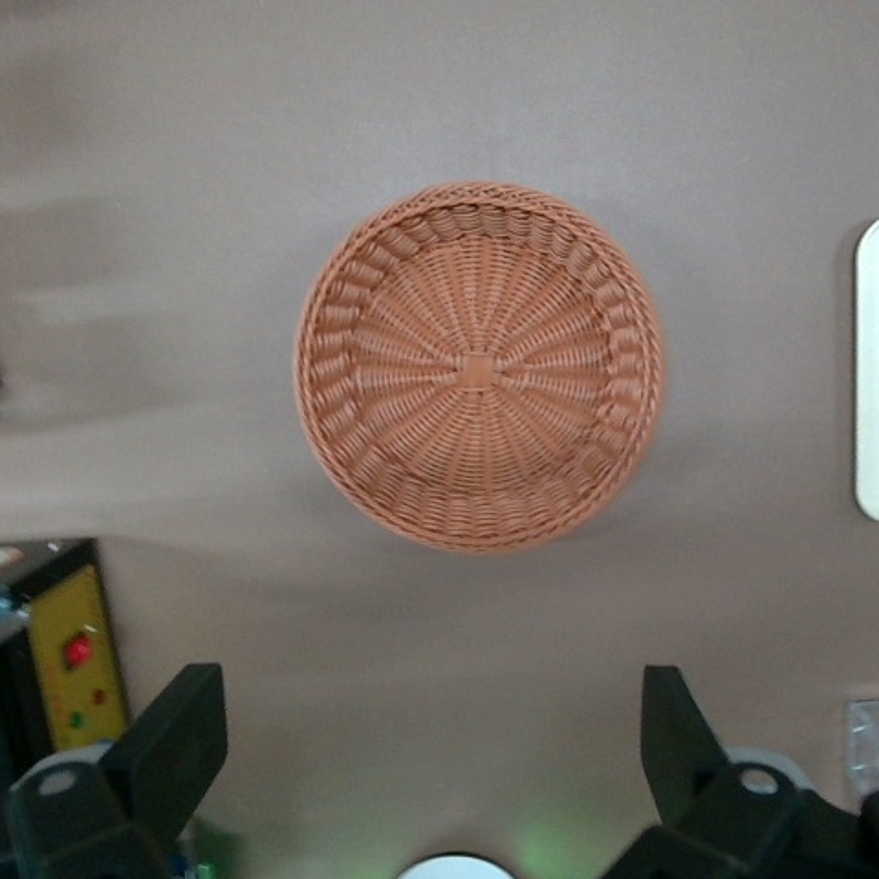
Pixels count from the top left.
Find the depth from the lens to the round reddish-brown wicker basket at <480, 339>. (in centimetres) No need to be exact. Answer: About 60 centimetres from the camera.
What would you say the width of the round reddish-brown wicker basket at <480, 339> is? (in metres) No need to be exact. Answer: 0.29 metres or so.
